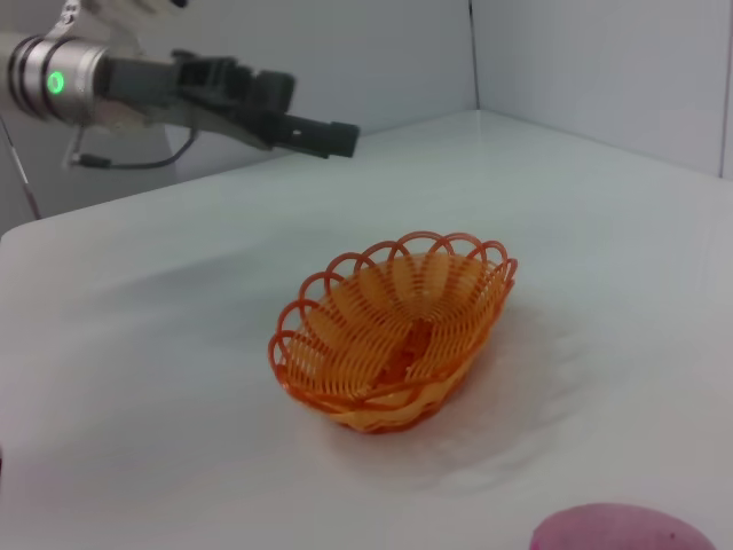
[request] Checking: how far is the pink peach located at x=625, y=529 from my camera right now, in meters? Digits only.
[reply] 0.225
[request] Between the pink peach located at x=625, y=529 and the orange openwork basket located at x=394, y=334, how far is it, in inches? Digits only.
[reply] 7.6
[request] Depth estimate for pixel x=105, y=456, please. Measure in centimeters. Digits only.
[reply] 36.5
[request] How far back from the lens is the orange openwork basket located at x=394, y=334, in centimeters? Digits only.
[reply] 39.8
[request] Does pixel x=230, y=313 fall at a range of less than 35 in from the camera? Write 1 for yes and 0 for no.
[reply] 1
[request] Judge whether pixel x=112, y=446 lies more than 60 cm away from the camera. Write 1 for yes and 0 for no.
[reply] 0
